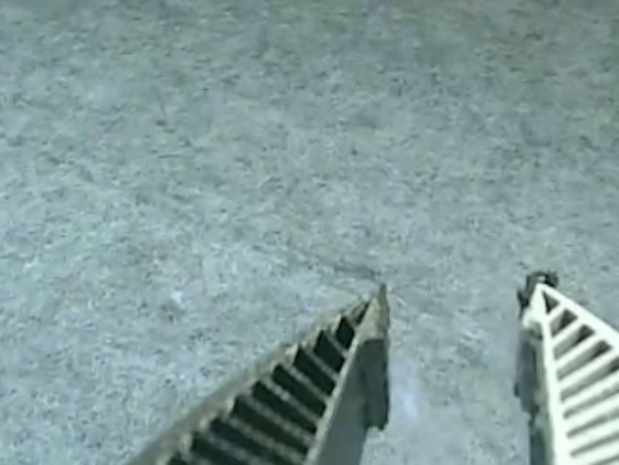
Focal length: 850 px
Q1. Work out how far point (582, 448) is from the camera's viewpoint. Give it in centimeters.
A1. approx. 9.3 cm

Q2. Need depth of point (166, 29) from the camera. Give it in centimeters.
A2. approx. 35.4 cm

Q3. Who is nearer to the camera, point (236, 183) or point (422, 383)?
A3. point (422, 383)

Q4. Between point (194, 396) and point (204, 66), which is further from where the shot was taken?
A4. point (204, 66)

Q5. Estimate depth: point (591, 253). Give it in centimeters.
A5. approx. 26.3 cm

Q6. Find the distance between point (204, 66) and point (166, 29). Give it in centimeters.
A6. approx. 3.1 cm

